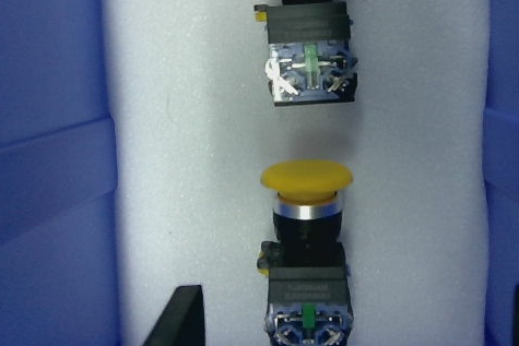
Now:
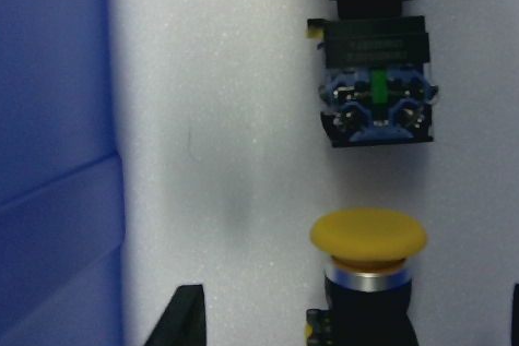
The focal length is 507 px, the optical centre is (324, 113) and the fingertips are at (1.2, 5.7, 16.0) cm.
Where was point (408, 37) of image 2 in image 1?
[332, 19]
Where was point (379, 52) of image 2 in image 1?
[310, 31]
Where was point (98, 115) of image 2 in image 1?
[94, 84]
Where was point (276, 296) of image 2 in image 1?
[239, 231]
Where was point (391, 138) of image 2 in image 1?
[322, 98]
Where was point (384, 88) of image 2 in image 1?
[315, 60]
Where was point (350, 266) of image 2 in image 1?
[291, 200]
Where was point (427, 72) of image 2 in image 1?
[351, 47]
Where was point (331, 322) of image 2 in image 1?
[280, 249]
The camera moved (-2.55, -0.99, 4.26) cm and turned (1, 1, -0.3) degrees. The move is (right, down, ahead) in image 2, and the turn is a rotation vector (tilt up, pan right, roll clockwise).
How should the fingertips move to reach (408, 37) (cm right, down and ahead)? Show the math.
Match in image 1: (332, 19)
Lens distortion: small
With the camera's turn undone = (332, 19) rotated by (-1, -1, 0.3) degrees = (324, 28)
Parallax in x = 324 - 408 = -84 px
Pixels from centre = 324 - 324 = 0 px
Depth = (focal length × move right - pixels from centre × move ahead) / parallax = (507 × (-2.55) - 0 × 4.26) / (-84) = (-1292.85 - 0) / (-84) = -1292.85 / (-84) = 15.4 cm
Right of the camera = (x - centre x) × depth / focal length = (408 - 324) × 15.4 / 507 = 2.6 cm
Down from the camera = (y - centre y) × depth / focal length = (37 - 113) × 15.4 / 507 = -2.3 cm
From the fingertips = (right, down, depth) - fingertips = (2.6, -2.3, 15.4) - (1.2, 5.7, 16.0) = (1.4, -8.0, -0.6) cm
Is that point where the fingertips would close? no
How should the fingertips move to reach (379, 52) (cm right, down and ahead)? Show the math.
Match in image 1: (310, 31)
Lens distortion: small
With the camera's turn undone = (310, 31) rotated by (-1, -1, 0.3) degrees = (302, 40)
Parallax in x = 302 - 379 = -77 px
Pixels from centre = 302 - 324 = -22 px
Depth = (focal length × move right - pixels from centre × move ahead) / parallax = (507 × (-2.55) - (-22) × 4.26) / (-77) = (-1292.85 - (-93.72)) / (-77) = -1199.13 / (-77) = 15.6 cm
Right of the camera = (x - centre x) × depth / focal length = (379 - 324) × 15.6 / 507 = 1.7 cm
Down from the camera = (y - centre y) × depth / focal length = (52 - 113) × 15.6 / 507 = -1.9 cm
From the fingertips = (right, down, depth) - fingertips = (1.7, -1.9, 15.6) - (1.2, 5.7, 16.0) = (0.5, -7.6, -0.4) cm
Is that point where the fingertips would close? no
